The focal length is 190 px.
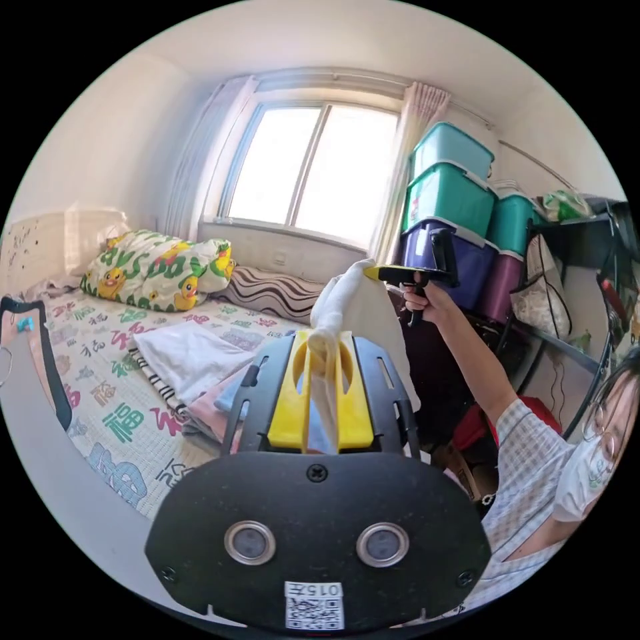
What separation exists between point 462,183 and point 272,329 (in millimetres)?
1328

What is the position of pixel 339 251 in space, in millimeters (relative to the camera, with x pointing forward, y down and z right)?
(1521, -638, 143)

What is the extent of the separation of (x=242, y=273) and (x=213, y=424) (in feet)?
4.17

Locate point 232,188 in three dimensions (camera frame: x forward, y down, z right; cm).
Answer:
(160.7, -154.4, -101.6)

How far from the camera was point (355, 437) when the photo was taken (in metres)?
0.06

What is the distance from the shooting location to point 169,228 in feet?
4.72

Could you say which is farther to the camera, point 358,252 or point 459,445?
point 358,252

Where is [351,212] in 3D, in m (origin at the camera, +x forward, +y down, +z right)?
(1.565, -1.077, 0.266)

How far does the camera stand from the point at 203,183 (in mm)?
1278

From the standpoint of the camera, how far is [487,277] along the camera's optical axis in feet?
2.44

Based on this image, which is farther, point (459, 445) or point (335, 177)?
point (335, 177)

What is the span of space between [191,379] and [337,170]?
6.603ft

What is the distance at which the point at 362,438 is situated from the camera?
2.42 inches

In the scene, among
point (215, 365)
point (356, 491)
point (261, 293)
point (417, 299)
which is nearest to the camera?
point (356, 491)

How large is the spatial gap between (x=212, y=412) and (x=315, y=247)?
1492mm

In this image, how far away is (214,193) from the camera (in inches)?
58.57

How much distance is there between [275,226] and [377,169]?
114.6 cm

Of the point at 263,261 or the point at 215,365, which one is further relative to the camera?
the point at 263,261

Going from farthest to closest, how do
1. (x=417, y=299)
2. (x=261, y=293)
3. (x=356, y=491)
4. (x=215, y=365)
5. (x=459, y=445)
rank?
(x=261, y=293), (x=459, y=445), (x=215, y=365), (x=417, y=299), (x=356, y=491)

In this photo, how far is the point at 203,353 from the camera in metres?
0.57

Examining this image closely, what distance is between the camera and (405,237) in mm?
1132

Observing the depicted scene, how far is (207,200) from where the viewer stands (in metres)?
1.45

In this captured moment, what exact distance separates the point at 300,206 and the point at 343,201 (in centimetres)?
42.6
